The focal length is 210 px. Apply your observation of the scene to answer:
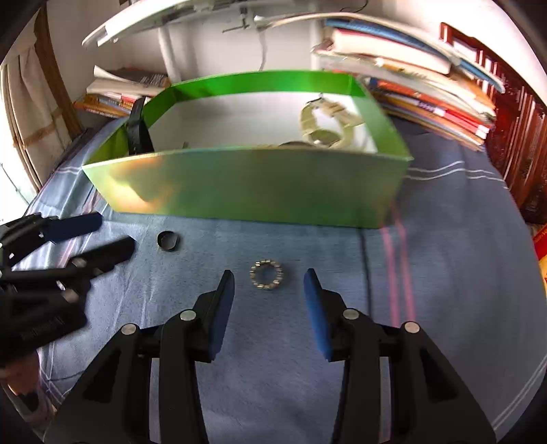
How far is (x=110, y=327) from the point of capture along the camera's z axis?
12.1cm

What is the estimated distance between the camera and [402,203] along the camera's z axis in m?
0.166

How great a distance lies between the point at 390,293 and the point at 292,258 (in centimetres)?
7.9

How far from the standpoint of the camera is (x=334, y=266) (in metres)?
0.145

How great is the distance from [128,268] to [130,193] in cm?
6.9

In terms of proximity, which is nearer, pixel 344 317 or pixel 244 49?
pixel 344 317

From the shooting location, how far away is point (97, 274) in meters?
0.088

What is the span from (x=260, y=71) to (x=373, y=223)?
0.240m

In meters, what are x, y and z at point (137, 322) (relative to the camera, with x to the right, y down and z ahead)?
(-0.103, 0.078, 0.126)

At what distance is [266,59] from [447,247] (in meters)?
0.529

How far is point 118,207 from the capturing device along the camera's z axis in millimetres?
185

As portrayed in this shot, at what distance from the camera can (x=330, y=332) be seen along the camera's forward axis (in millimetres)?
70

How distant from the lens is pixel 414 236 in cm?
14.7

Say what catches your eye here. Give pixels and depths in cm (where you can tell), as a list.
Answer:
- studded silver ring [266, 275]
- cream watch [324, 126]: 22.2 cm

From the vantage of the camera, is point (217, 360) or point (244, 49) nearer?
point (217, 360)

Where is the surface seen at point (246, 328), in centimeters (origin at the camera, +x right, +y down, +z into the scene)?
(-1.6, 6.9, 12.4)

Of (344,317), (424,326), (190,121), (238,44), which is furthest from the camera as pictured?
(238,44)

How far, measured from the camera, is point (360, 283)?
0.134 m
